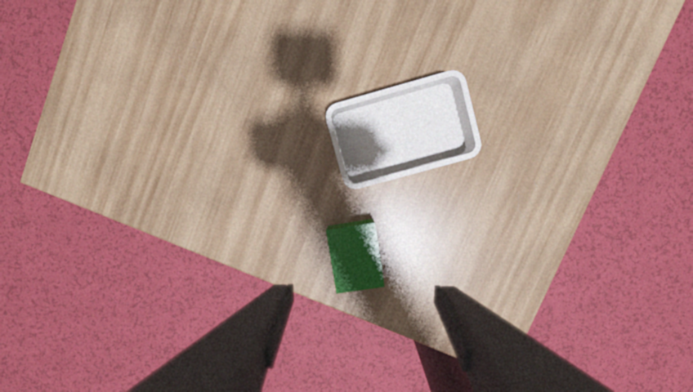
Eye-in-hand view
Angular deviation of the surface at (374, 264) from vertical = 90°
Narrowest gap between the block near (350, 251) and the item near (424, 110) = 3.2 centimetres
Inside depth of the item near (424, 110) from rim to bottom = 2.5 centimetres
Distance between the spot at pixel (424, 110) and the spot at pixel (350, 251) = 14.2 centimetres
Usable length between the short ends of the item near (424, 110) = 11.0 centimetres
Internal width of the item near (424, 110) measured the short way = 6.5 centimetres
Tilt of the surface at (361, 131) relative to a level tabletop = 0°
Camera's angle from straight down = 5°
